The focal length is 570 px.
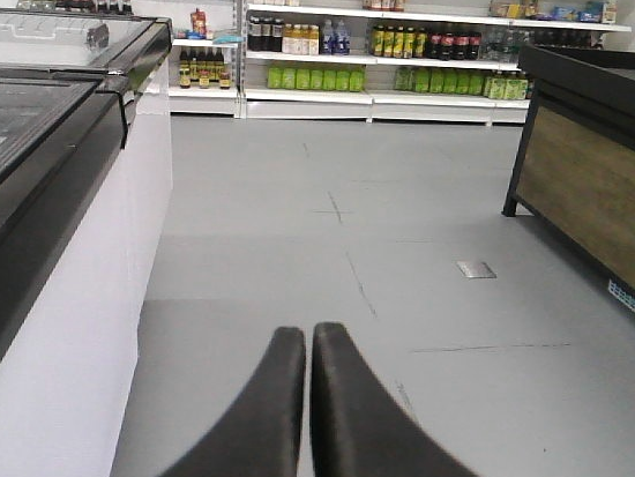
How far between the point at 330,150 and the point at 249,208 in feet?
3.304

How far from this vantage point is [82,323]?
665mm

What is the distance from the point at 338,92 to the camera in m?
4.042

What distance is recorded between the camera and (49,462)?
54.5cm

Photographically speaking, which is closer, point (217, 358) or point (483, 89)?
point (217, 358)

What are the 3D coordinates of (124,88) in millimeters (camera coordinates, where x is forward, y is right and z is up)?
(825, -282, 219)

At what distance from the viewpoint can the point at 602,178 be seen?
2.013 meters

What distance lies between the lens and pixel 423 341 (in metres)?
1.737

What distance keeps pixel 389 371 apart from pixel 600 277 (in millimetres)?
1071

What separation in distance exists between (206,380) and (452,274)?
1029mm

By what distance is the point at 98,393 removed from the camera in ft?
2.485

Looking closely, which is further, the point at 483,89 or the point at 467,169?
the point at 483,89

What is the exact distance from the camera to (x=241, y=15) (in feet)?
12.870

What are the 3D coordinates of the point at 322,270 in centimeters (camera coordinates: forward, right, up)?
(207.6, 1.9, -11.8)

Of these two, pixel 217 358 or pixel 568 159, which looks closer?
pixel 217 358

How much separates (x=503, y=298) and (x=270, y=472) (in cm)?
204.9

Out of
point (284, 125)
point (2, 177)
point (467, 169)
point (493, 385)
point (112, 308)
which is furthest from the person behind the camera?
point (284, 125)

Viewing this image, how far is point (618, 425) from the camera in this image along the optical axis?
148.4 cm

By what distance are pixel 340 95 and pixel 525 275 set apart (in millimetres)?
2267

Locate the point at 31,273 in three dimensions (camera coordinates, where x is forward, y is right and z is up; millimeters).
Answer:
(434, -217, -26)

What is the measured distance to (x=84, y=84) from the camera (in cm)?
82.8

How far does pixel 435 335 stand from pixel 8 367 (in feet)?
4.822

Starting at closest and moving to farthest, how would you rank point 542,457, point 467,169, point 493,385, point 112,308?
1. point 112,308
2. point 542,457
3. point 493,385
4. point 467,169
